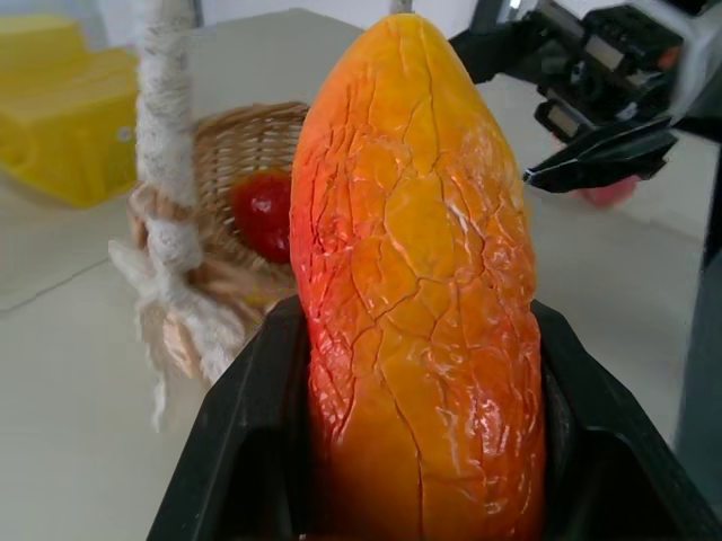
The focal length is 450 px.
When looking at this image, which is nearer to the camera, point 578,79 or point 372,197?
point 372,197

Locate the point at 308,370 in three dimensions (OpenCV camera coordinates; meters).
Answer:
(-0.008, 0.014, 0.065)

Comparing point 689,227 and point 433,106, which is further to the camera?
point 689,227

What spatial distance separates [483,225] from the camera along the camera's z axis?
65mm

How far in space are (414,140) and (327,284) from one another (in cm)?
2.6

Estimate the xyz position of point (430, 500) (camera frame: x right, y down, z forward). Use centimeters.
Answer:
(0.9, 2.8, 5.5)

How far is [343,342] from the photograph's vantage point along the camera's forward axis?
0.061 m

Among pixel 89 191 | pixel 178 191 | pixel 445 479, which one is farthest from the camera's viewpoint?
pixel 89 191

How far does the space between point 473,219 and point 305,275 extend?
27mm

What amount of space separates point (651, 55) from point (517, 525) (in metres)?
0.197

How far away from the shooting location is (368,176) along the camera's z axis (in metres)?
0.067

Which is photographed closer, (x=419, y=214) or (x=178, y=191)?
(x=419, y=214)

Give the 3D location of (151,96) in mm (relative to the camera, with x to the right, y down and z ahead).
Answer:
(-68, -58, 144)

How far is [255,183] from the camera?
0.323 m

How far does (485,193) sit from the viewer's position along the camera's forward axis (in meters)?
0.067

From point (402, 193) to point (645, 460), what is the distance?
47mm

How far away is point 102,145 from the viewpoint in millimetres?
364

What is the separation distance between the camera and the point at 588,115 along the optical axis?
205mm

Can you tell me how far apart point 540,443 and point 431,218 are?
0.113 feet

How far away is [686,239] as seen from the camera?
1.441ft

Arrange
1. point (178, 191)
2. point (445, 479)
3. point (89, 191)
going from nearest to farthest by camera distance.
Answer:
point (445, 479)
point (178, 191)
point (89, 191)

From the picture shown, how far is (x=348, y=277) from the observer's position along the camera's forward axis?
2.49 inches

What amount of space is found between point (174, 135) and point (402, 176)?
0.115 meters
